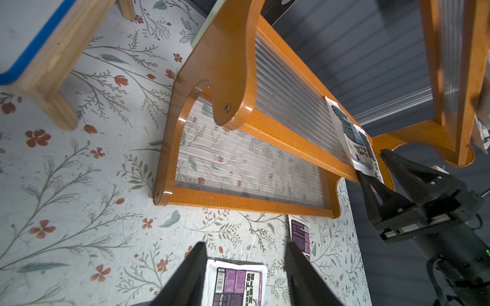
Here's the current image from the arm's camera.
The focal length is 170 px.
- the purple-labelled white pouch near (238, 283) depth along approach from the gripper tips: 84 mm.
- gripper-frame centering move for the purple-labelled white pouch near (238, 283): Left: 9 mm, down: 192 mm.
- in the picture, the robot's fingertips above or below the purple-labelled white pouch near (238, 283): Above.
